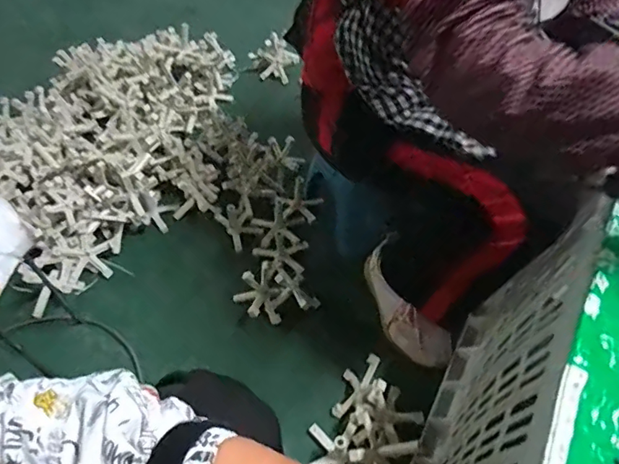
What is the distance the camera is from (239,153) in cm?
106.4

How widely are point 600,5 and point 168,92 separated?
87.1 centimetres

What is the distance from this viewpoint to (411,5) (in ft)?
1.473

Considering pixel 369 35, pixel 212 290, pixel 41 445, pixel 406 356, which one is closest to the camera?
pixel 41 445

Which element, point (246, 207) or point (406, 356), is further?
point (246, 207)

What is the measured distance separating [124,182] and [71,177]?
0.410ft

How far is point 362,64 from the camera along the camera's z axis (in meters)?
0.667

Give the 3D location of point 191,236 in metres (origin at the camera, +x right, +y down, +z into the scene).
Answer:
(-0.242, 0.010, 1.011)

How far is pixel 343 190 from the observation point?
95.9cm

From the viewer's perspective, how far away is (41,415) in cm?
29.7

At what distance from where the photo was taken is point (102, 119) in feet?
3.670

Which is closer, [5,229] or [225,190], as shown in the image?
[5,229]

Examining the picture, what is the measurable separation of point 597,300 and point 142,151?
893 millimetres

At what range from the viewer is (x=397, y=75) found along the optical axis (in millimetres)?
653

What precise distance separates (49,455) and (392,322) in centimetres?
62.3

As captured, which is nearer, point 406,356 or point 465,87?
point 465,87

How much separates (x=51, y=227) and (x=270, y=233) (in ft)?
1.328

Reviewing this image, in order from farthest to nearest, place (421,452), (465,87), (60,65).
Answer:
(60,65), (421,452), (465,87)

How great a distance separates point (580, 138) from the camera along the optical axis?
38.5cm

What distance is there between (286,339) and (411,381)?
0.736ft

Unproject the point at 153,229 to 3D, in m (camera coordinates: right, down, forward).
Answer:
(-0.323, -0.006, 1.020)

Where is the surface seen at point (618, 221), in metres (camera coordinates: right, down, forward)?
(0.305, -0.010, 0.487)

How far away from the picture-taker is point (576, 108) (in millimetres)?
379
